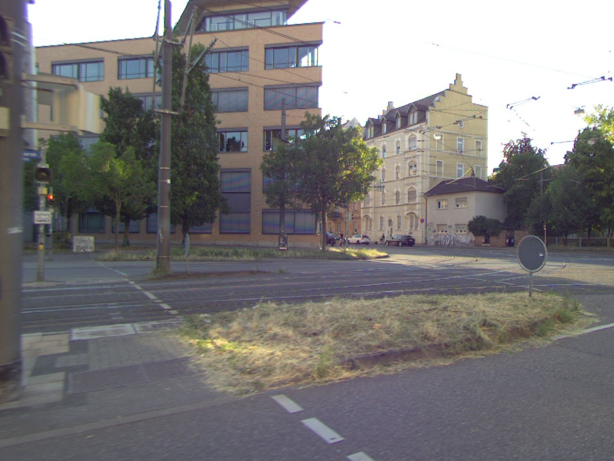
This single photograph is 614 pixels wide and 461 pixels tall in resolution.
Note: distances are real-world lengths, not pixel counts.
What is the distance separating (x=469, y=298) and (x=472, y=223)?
46434 millimetres

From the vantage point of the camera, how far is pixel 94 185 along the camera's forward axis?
2566cm

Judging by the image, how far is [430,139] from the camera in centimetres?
6005

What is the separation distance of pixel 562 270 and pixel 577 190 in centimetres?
2975

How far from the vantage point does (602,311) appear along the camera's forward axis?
7541mm

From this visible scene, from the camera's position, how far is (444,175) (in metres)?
61.0

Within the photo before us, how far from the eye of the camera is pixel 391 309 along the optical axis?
6.74 meters

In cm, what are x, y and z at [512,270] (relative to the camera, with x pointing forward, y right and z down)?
(1473, 695, 133)

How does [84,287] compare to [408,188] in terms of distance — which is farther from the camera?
[408,188]

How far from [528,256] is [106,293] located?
339 inches

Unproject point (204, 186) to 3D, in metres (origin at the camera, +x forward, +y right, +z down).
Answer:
(34.09, -7.25, -3.02)

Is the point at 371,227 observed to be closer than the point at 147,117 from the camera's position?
No

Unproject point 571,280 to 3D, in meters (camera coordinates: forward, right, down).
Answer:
(11.95, 7.40, 1.34)

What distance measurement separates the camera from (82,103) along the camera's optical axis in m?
4.73

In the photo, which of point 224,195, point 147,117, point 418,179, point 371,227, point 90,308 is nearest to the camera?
point 90,308

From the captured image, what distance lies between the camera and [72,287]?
11.6 metres

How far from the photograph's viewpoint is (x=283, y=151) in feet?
97.8

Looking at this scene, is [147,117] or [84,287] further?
[147,117]

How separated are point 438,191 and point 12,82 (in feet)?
184

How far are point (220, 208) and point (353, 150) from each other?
11974mm

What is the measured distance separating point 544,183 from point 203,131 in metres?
36.6

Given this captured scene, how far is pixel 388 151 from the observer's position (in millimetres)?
66846

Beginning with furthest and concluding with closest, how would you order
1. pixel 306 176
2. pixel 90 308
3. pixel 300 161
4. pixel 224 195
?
pixel 224 195 → pixel 306 176 → pixel 300 161 → pixel 90 308
